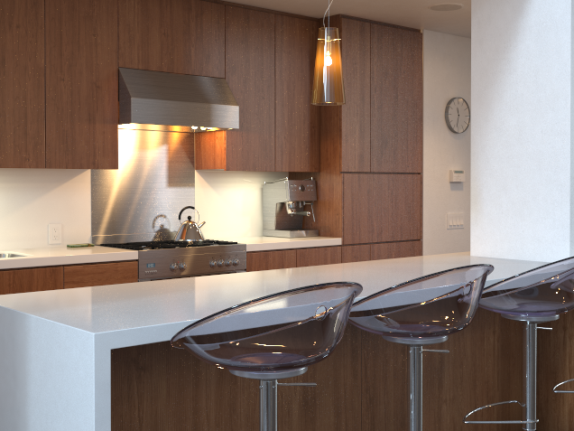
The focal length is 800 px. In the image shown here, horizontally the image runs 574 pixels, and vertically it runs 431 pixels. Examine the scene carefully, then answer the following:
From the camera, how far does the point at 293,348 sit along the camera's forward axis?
1969mm

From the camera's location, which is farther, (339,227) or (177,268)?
(339,227)

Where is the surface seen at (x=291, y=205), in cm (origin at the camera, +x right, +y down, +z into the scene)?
(4, -7, 594)

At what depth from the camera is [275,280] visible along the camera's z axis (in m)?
3.30

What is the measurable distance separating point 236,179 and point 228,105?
0.85 meters

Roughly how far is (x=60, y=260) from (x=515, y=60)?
2682 millimetres

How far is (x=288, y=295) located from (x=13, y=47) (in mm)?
3183

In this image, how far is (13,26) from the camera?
14.7 ft

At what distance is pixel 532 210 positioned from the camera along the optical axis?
13.5ft

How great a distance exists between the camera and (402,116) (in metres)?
6.27

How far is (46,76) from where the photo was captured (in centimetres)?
461

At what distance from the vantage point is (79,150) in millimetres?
4755

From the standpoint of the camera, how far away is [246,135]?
5560 mm

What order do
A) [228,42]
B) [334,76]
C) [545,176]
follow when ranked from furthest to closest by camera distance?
[228,42], [545,176], [334,76]

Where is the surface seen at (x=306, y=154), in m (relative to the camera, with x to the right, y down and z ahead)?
(0.14, -0.46, 5.92)

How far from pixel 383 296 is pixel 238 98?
3355 mm

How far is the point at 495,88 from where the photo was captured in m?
4.25

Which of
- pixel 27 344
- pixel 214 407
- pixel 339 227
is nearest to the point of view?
pixel 27 344

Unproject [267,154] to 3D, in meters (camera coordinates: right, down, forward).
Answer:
(-0.14, -0.43, 5.69)

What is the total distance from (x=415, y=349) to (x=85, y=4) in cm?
319

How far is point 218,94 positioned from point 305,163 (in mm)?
968

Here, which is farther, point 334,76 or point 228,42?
point 228,42

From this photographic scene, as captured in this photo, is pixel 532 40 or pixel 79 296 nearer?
pixel 79 296
